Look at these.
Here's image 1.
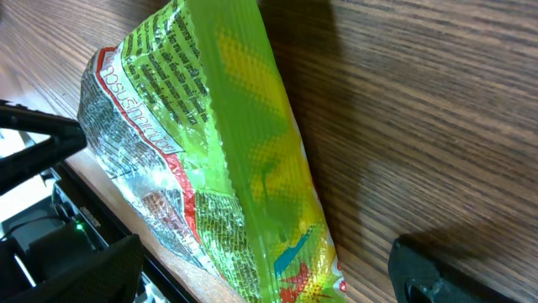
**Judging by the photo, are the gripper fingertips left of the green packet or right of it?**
right

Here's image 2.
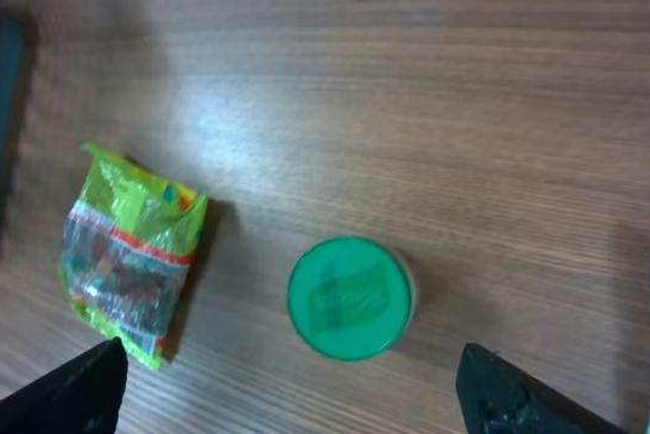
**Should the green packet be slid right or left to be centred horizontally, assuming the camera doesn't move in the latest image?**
right

